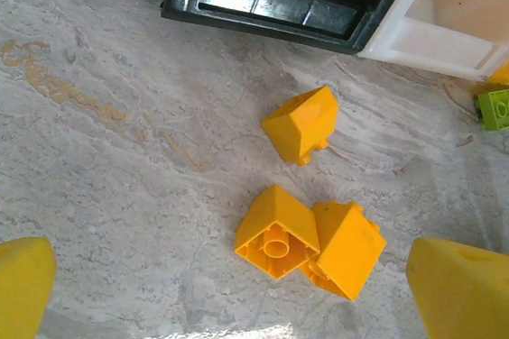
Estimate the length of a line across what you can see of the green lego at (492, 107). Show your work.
True size ≈ 3.3 cm
Endpoints: (492, 92), (492, 130)
Size in the image = 130 - 92 = 38 px
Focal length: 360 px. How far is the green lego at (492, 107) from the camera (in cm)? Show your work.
Depth = focal length · true size / size in the image = 360 · 3.3 / 38 = 31.3 cm
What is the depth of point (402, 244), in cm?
24.1
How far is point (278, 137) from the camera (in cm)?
20.2
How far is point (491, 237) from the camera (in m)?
0.28
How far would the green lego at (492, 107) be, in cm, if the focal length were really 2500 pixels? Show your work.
Depth = focal length · true size / size in the image = 2500 · 3.3 / 38 = 217.1 cm
